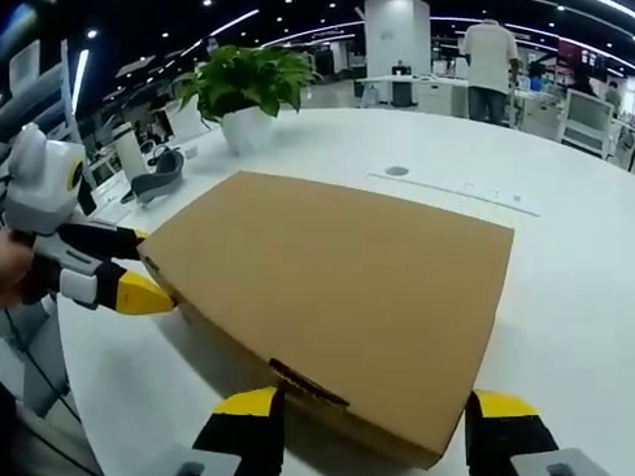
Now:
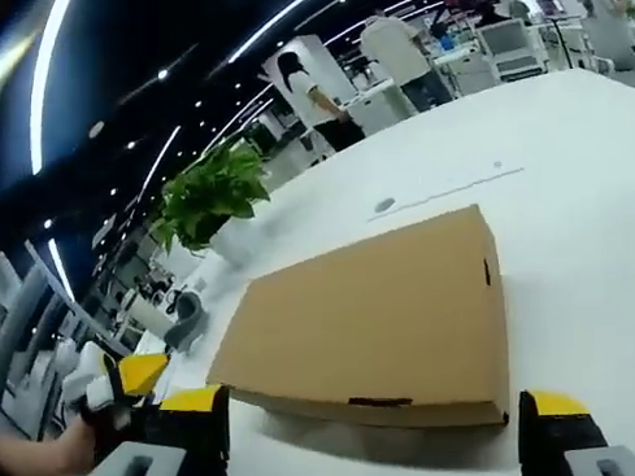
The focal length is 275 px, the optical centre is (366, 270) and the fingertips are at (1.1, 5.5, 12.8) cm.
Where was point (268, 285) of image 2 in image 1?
[252, 183]
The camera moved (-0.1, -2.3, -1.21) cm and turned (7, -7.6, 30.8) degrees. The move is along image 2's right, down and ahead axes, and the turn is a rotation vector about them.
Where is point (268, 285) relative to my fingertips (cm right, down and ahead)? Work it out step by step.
In image 1: (252, 183)
Lens distortion: too large to triangulate
Depth by eye ≈ 30.8 cm
Right of the camera ≈ -11.6 cm
Down from the camera ≈ 1.9 cm
From the fingertips = (right, down, depth) - fingertips = (-11.6, 1.9, 30.8) - (1.1, 5.5, 12.8) = (-12.7, -3.6, 18.0) cm
Would closing now pinch that exact spot? no
